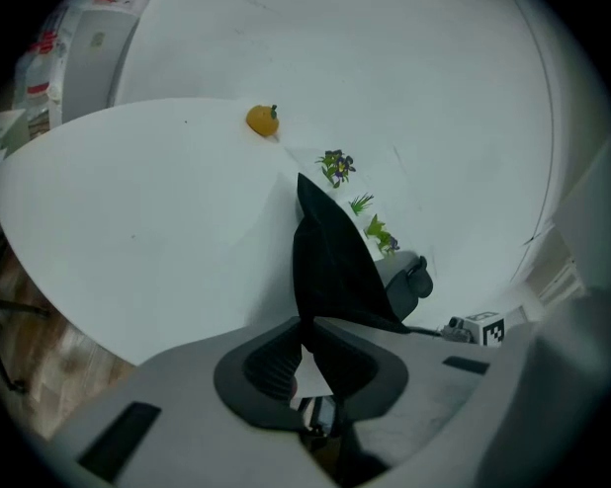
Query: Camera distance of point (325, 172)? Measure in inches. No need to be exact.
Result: It's 17in away.
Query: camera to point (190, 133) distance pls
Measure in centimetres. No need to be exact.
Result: Approximately 19cm.
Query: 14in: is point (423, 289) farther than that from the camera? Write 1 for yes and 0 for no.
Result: 1
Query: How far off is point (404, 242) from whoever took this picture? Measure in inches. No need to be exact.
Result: The depth is 28in.
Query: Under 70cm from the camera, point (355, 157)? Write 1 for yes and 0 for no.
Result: 1
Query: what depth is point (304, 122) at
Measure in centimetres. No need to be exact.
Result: Approximately 42cm.
